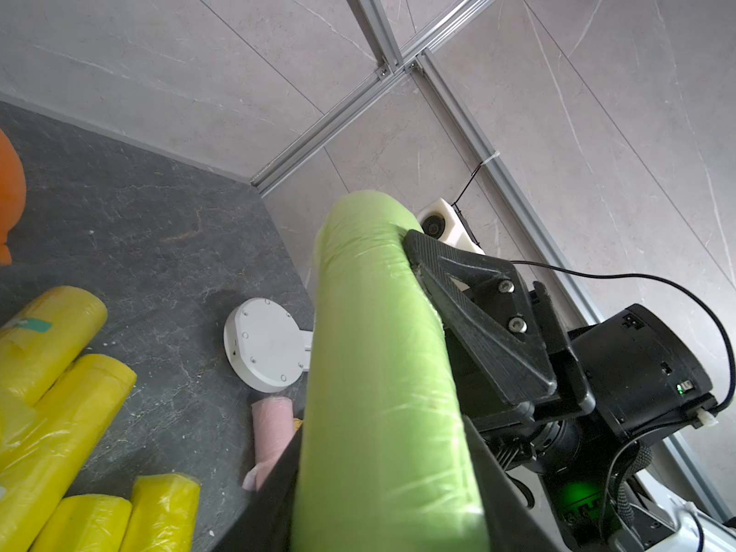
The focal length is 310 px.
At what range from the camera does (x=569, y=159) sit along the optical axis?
569 mm

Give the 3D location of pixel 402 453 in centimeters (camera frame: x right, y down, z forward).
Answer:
(0.7, 3.4, 6.4)

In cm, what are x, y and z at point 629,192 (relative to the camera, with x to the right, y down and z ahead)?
(48.3, -14.4, 53.8)

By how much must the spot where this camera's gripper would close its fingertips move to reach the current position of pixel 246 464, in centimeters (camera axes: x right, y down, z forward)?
(-15.2, 16.7, 29.5)

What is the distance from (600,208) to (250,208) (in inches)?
27.72

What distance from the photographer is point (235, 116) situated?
583 mm

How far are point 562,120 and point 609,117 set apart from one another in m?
0.08

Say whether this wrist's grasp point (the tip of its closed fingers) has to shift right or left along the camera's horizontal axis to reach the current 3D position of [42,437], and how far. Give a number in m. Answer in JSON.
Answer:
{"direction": "left", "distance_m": 0.227}

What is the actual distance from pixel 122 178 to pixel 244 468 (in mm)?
398

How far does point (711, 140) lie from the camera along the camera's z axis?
492 millimetres

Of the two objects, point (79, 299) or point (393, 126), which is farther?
point (393, 126)

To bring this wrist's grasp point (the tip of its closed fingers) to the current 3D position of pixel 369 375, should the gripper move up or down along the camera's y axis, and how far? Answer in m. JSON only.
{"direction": "up", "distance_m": 0.025}

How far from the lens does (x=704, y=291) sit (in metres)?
0.51

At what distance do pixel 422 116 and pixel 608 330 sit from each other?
1.989 feet

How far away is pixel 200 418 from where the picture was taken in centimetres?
37.3

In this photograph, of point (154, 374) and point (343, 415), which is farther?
point (154, 374)

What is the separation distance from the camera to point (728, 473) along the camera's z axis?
0.51 m

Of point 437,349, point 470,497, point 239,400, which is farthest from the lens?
point 239,400

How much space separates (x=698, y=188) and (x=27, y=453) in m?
0.89

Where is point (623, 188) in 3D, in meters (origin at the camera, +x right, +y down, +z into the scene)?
(0.474, -0.151, 0.541)

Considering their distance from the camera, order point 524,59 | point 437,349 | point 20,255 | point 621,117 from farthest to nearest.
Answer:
1. point 524,59
2. point 621,117
3. point 20,255
4. point 437,349

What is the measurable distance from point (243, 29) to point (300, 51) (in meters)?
0.11

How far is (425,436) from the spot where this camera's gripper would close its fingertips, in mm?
35

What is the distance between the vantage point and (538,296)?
0.15 m

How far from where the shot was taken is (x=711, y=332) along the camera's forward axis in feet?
1.66

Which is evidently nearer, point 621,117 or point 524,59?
point 621,117

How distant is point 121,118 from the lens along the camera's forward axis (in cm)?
48.3
